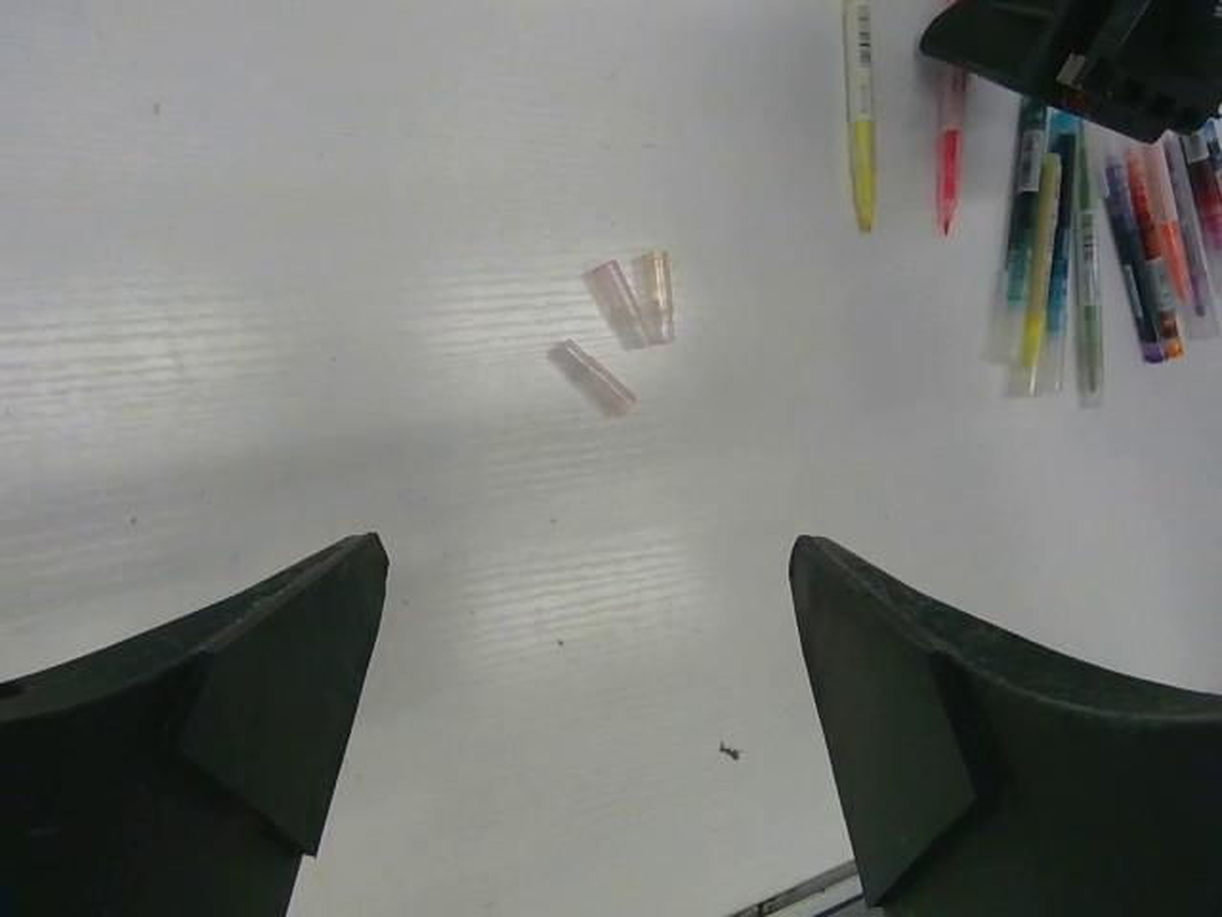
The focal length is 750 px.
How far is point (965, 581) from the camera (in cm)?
35.9
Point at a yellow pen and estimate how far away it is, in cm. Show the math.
Location: (1024, 383)
Edge pixels: (1023, 393), (1051, 154)
Size in pixels = √((1051 − 1023)² + (393 − 154)²) = 241 px
Physical size ≈ 11.5 cm
Distance from the camera = focal length × physical size ÷ size in pixels = 750 × 11.5 ÷ 241 = 35.8 cm
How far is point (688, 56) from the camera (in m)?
0.281
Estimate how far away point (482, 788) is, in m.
0.264
